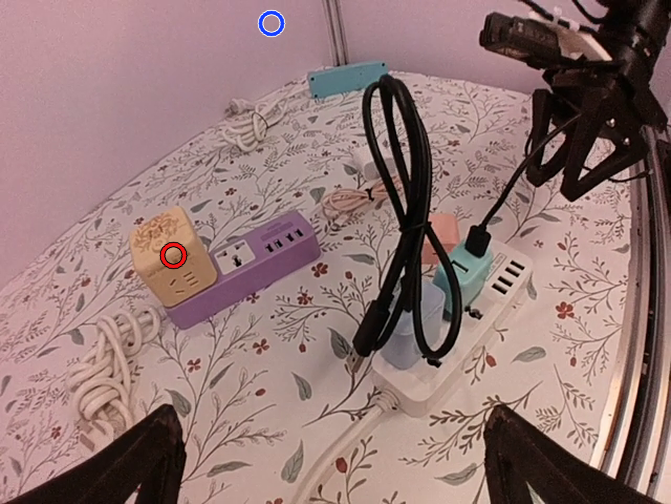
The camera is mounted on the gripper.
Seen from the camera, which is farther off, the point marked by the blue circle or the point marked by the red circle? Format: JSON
{"value": "point marked by the blue circle"}

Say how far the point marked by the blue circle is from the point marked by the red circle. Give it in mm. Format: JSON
{"value_mm": 632}

